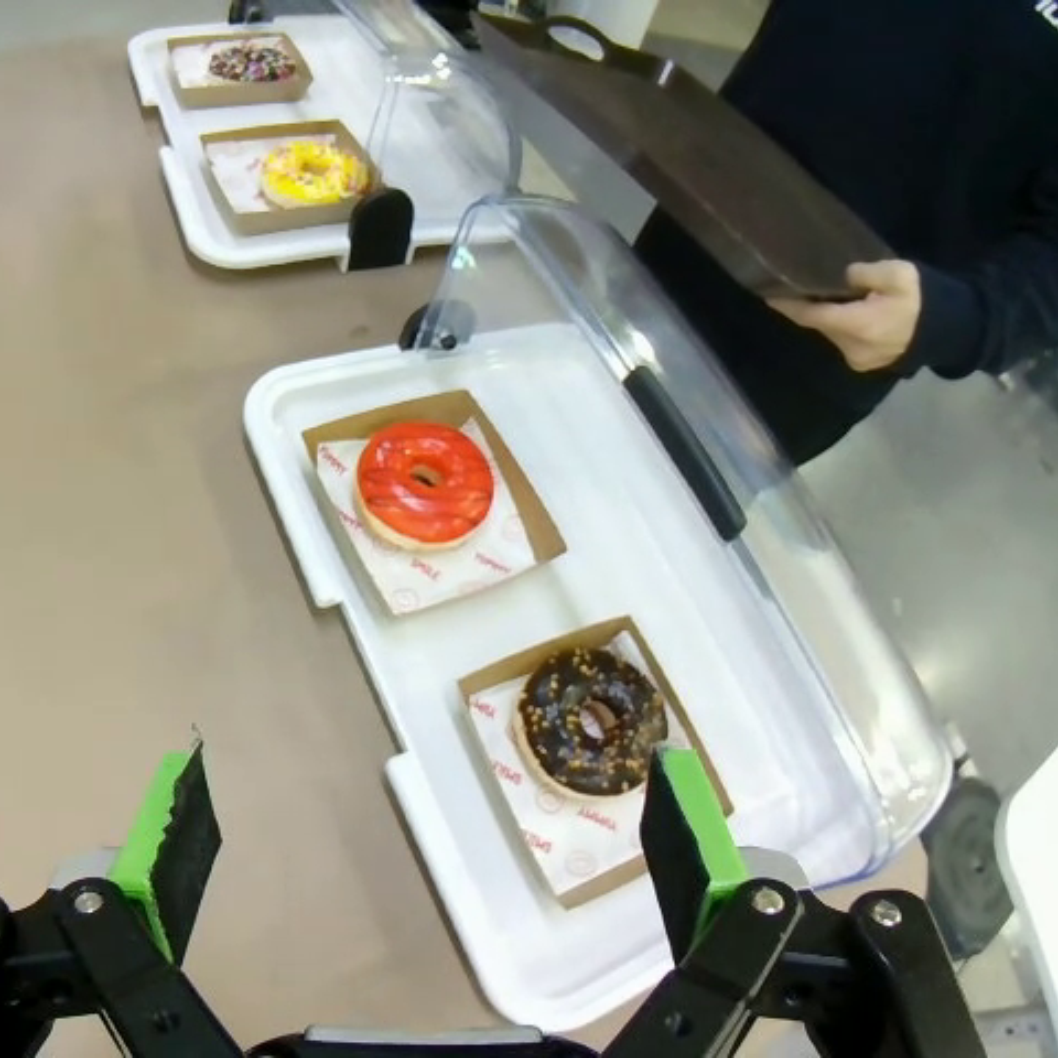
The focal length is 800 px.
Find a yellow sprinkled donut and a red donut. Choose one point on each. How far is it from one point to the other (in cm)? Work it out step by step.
Yellow sprinkled donut: pixel (305, 175), depth ≈ 64.9 cm
Red donut: pixel (422, 474), depth ≈ 51.0 cm
Offset across the image ≈ 30.0 cm
Depth offset = 64.9 - 51.0 = 13.9 cm
Total distance = sqrt(offset across the image^2 + depth offset^2) = sqrt(30.0^2 + 13.9^2) = 33.1 cm
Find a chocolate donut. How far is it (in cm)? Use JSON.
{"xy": [589, 721], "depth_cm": 44.8}
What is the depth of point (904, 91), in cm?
50.0
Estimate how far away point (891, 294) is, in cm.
42.5
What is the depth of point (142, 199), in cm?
64.3
